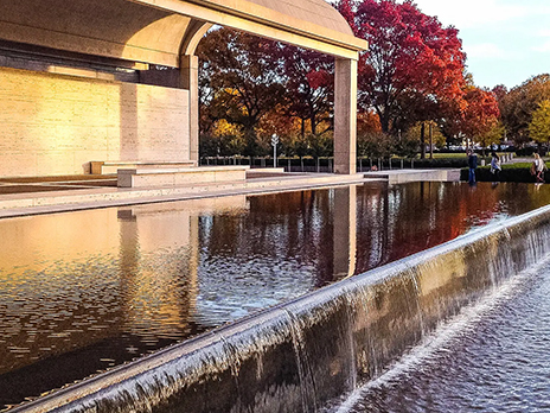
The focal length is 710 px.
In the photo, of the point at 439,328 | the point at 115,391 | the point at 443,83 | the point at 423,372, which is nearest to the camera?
the point at 115,391

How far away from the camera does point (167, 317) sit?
5.85 m

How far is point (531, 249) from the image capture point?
471 inches

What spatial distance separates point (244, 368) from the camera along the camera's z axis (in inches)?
184

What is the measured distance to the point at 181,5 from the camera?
19.2 m

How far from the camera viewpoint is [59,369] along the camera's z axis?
4.46 metres

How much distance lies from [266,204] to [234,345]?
12.2 m

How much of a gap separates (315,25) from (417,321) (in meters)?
19.5

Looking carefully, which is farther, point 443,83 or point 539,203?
point 443,83

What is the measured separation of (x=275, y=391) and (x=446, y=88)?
123 ft

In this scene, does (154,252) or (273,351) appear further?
(154,252)

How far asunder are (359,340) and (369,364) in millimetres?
255

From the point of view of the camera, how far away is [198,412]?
4.23 m

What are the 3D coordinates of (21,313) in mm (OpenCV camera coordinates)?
(-2119, 897, 5899)

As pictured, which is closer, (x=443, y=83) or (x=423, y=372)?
(x=423, y=372)

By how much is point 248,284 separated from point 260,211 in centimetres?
777

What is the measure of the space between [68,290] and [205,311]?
64.3 inches

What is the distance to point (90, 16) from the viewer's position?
25352mm

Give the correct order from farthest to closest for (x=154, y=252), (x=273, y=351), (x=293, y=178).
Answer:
(x=293, y=178) → (x=154, y=252) → (x=273, y=351)

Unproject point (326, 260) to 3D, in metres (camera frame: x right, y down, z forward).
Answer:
(0.63, 0.66, 8.70)

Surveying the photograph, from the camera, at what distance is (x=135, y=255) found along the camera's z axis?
355 inches

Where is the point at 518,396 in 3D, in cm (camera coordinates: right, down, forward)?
(185, 144, 552)

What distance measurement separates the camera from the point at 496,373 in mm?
6066
